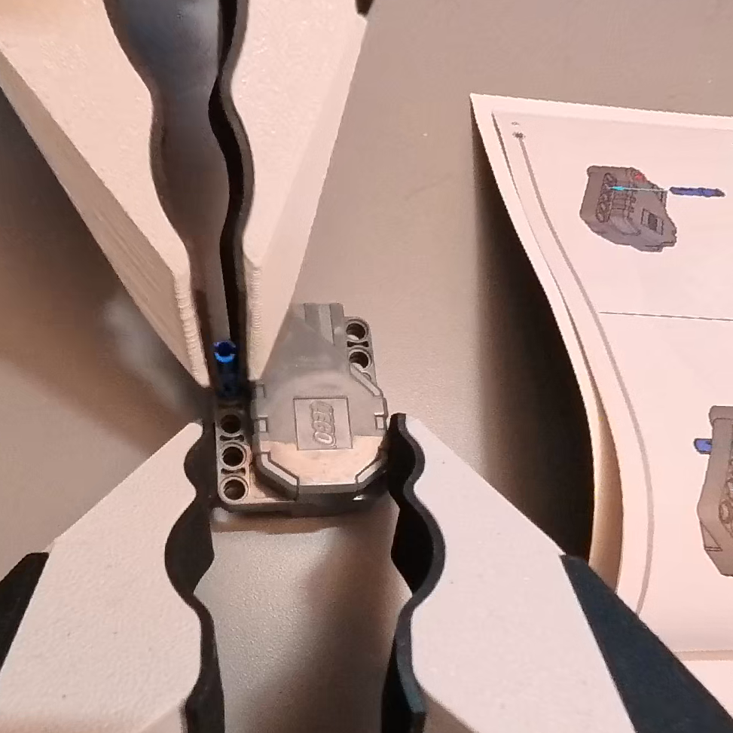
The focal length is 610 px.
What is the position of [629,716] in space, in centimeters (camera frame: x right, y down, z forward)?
(3.0, 4.0, 6.6)

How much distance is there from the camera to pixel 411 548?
10.2 centimetres

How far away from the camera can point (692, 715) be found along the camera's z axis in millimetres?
67

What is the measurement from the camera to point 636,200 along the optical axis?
19.9 cm

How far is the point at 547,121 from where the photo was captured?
0.732 feet

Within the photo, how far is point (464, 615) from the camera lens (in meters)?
0.078

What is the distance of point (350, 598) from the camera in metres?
0.140

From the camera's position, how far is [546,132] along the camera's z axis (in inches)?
8.59

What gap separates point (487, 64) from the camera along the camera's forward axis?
235 millimetres

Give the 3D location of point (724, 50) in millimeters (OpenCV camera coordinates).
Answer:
(127, -108, 263)

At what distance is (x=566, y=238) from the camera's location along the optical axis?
0.180 m

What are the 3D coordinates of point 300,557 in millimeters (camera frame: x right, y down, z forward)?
(-17, 48, 142)
